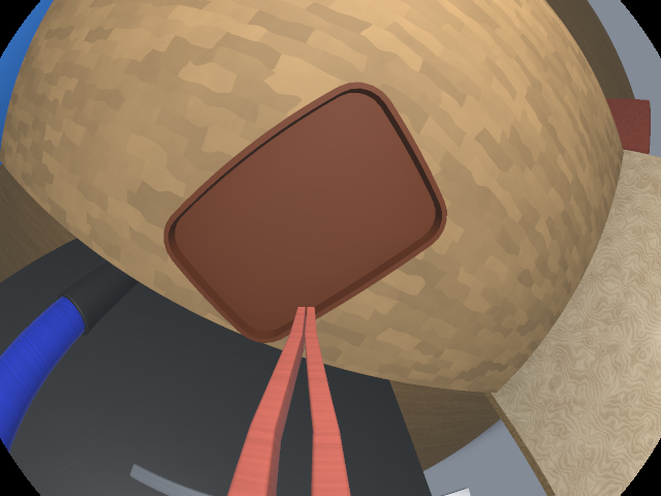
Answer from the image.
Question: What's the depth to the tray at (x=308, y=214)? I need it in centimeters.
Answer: It's roughly 22.8 cm from the lens.

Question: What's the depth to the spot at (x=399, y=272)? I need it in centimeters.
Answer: It's roughly 26.5 cm from the lens.

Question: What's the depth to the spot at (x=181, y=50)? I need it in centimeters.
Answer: It's roughly 15.2 cm from the lens.

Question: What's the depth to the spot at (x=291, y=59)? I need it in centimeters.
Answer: It's roughly 17.5 cm from the lens.

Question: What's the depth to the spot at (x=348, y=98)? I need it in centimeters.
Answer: It's roughly 19.3 cm from the lens.

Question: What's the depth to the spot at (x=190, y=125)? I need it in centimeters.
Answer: It's roughly 18.6 cm from the lens.

